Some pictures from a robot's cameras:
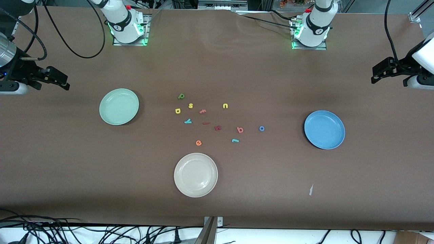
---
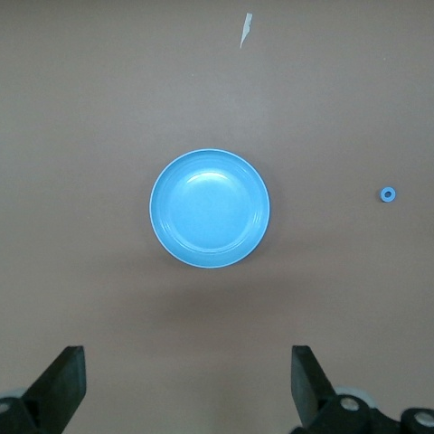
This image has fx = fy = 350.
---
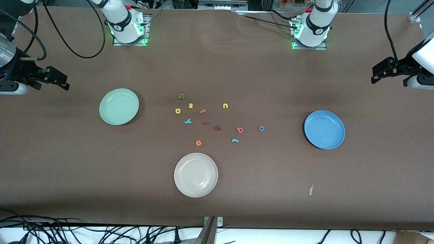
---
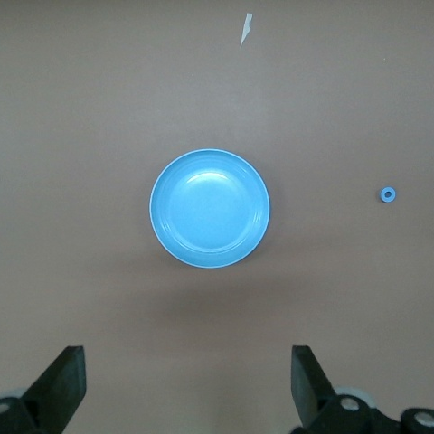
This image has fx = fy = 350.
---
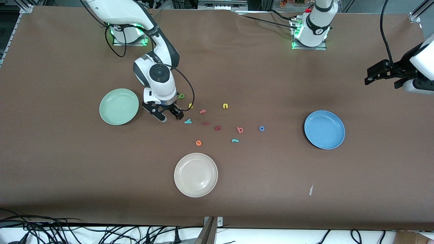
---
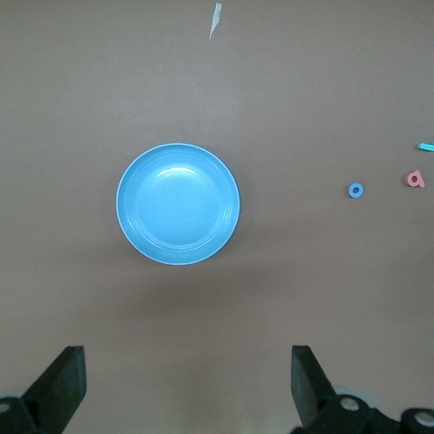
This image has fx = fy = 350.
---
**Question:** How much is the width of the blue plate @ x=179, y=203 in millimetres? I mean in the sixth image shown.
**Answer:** 198 mm

